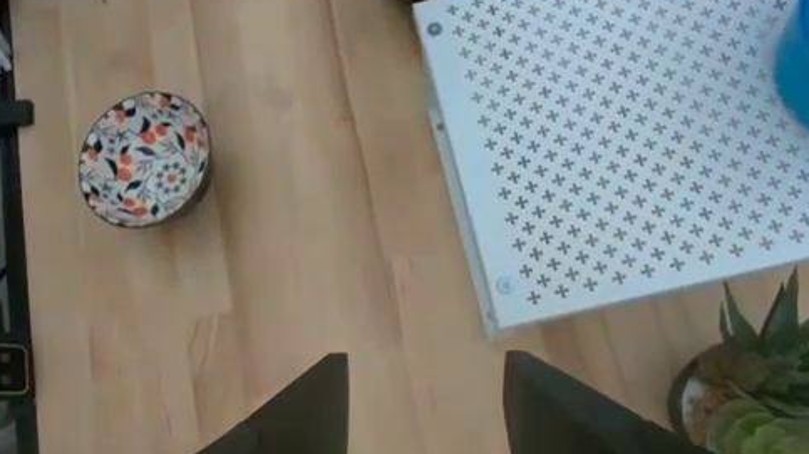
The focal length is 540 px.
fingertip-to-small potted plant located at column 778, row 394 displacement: right by 22.8 centimeters, down by 12.0 centimeters and forward by 18.1 centimeters
